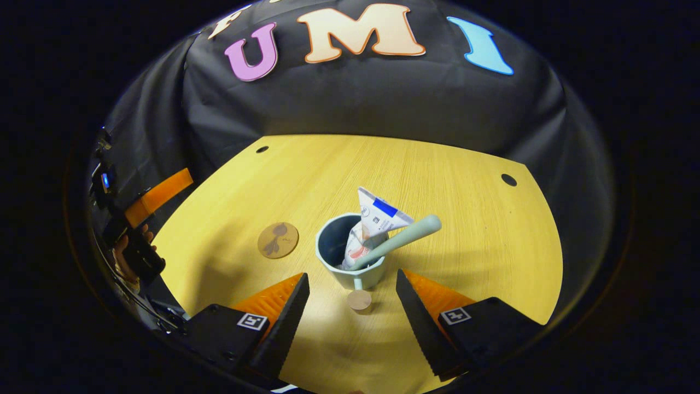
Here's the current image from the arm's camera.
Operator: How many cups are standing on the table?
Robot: Just one
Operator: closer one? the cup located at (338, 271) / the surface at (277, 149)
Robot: The cup located at (338, 271)
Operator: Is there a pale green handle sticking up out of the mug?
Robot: Yes, a pale green handle is poking out of it.
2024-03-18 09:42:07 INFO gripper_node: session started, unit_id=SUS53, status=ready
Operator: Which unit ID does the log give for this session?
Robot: SUS53
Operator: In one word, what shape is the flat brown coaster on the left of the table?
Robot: Round
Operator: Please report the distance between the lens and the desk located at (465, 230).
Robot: 257 mm
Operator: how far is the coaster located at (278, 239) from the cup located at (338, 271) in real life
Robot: 193 mm
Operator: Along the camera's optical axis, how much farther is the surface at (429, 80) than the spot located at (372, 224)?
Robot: 221 mm
